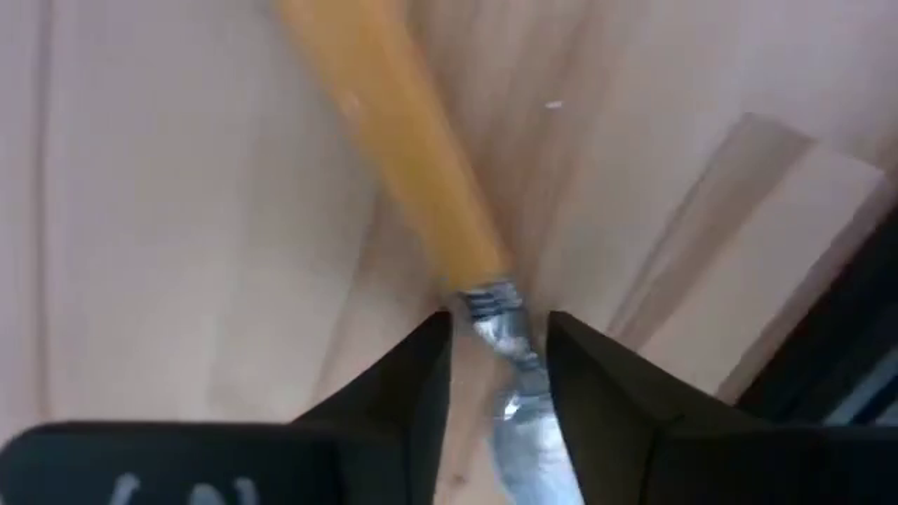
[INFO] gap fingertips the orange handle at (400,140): 5.1 centimeters
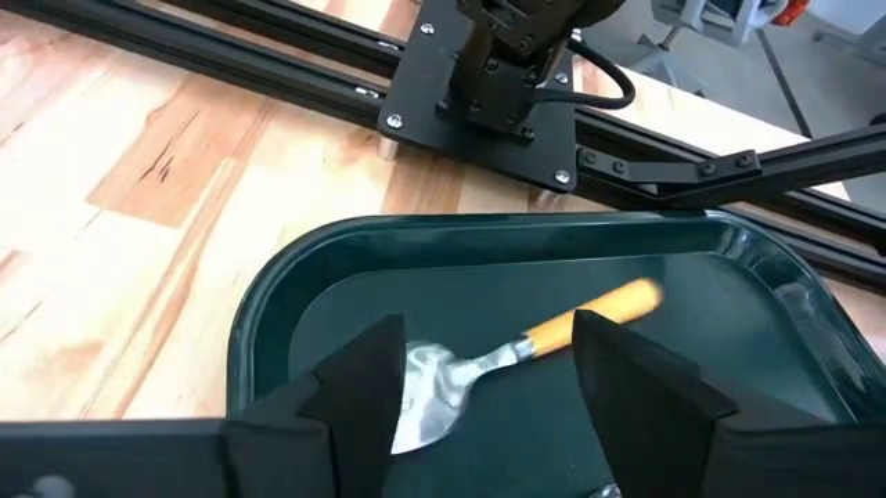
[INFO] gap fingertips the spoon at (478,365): 11.1 centimeters
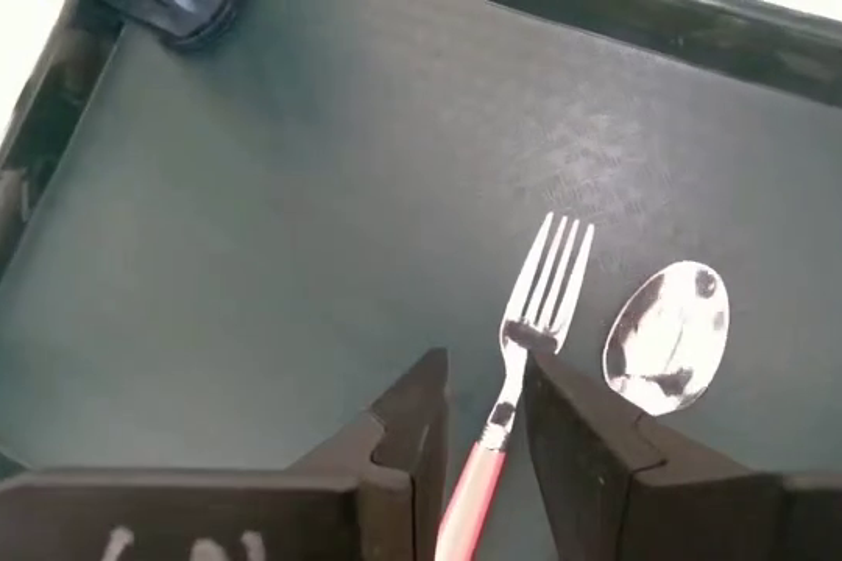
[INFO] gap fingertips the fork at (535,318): 11.4 centimeters
